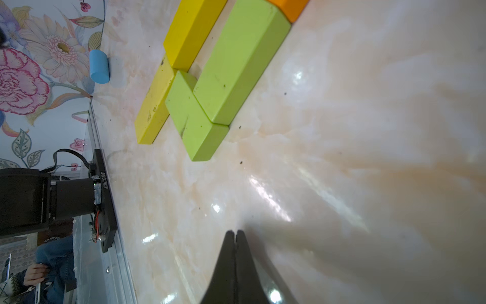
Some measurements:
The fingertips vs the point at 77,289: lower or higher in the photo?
Higher.

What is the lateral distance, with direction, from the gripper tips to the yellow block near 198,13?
0.028 metres to the left.

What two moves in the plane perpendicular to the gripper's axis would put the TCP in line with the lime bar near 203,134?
0.023 metres to the left, 0.047 metres up.

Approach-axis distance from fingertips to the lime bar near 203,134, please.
Approx. 0.035 metres.

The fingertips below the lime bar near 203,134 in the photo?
Yes.

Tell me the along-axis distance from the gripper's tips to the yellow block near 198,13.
Approx. 0.077 metres.

